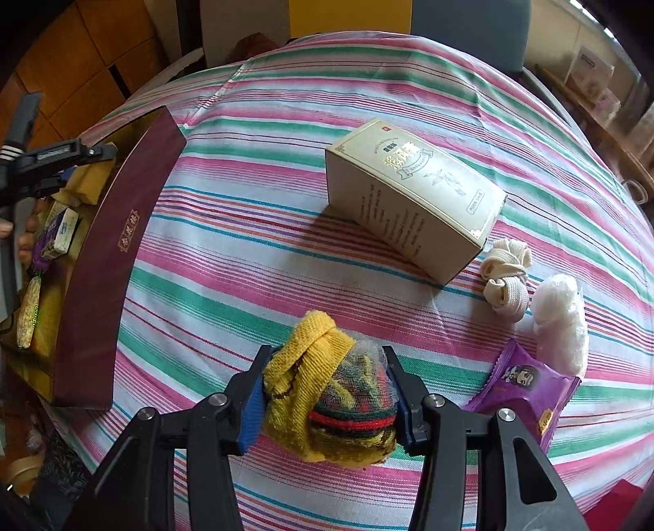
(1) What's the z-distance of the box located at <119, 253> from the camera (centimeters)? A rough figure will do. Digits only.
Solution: 14
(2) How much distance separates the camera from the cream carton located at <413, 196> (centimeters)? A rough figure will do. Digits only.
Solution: 11
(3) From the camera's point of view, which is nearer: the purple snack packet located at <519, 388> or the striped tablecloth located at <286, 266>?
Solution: purple snack packet
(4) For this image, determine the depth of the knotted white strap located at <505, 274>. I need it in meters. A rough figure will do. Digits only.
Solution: 0.12
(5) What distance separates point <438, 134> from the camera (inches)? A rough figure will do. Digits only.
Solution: 8
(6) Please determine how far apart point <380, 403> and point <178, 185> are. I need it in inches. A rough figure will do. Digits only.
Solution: 9
